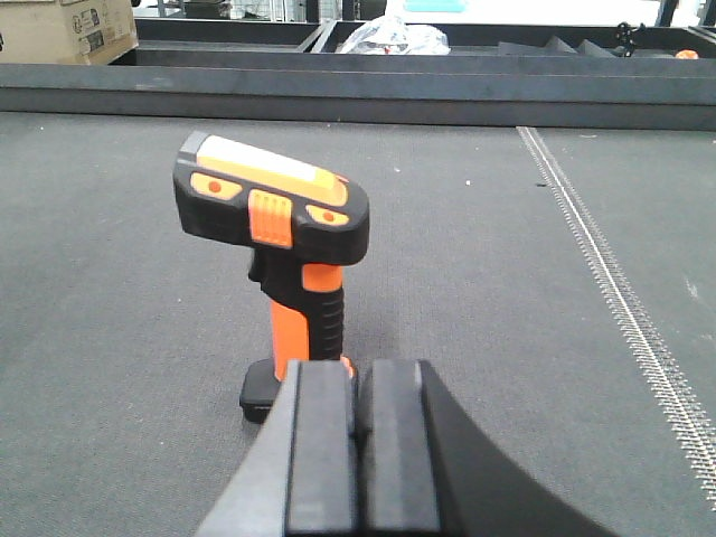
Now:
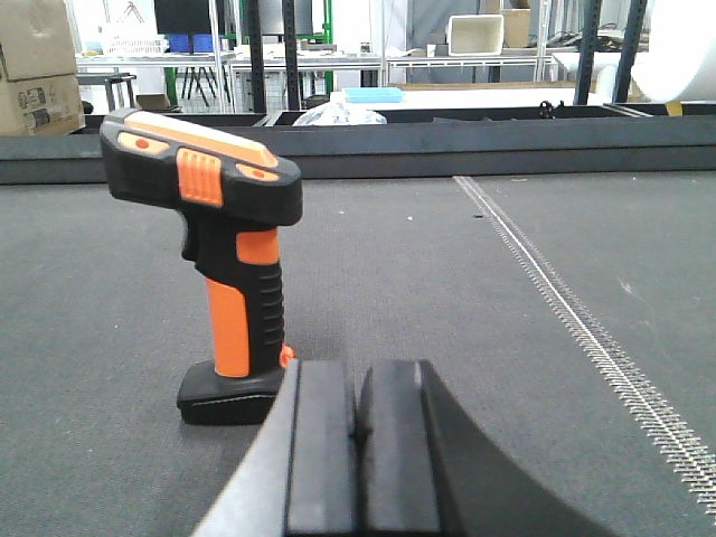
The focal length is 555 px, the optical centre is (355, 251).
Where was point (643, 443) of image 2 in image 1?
[691, 486]
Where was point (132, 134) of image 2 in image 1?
[204, 175]
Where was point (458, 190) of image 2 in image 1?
[521, 147]
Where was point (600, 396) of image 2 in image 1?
[652, 425]
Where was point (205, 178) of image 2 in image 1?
[275, 221]
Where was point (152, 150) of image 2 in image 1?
[225, 194]
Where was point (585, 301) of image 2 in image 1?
[647, 305]
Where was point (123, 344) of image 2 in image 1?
[186, 322]
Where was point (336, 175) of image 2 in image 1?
[392, 119]
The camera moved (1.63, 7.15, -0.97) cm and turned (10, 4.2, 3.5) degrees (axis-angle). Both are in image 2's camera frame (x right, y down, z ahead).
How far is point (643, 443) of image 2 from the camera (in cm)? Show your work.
Same point in image 1: (691, 486)
Lens distortion: small
Without the rotation = (691, 486) rotated by (-10, -4.2, -3.5) degrees = (682, 575)
Shift in y = 575 - 443 = 132 px
Pixels from centre = 575 - 251 = 324 px
Depth = (focal length · move down - pixels from centre · move ahead) / shift = (555 · 7.15 - 324 · (-0.97)) / 132 = (3968.25 - (-314.28)) / 132 = 4282.53 / 132 = 32.4 cm
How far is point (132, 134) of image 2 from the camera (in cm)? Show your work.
Same point in image 1: (204, 175)
Lens distortion: small
Without the rotation = (204, 175) rotated by (-10, -4.2, -3.5) degrees = (159, 282)
Shift in y = 282 - 134 = 148 px
Pixels from centre = 282 - 251 = 31 px
Depth = (focal length · move down - pixels from centre · move ahead) / shift = (555 · 7.15 - 31 · (-0.97)) / 148 = (3968.25 - (-30.07)) / 148 = 3998.32 / 148 = 27.0 cm
